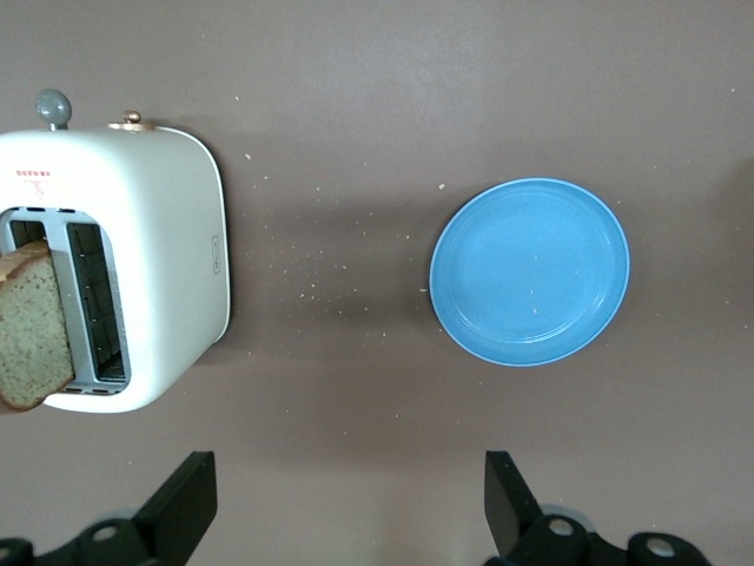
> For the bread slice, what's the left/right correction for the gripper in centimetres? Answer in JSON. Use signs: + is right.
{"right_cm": -23.5}
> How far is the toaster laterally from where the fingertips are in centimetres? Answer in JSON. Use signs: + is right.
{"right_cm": -16.9}
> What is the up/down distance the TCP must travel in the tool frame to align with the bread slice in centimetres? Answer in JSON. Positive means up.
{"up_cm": 0.2}
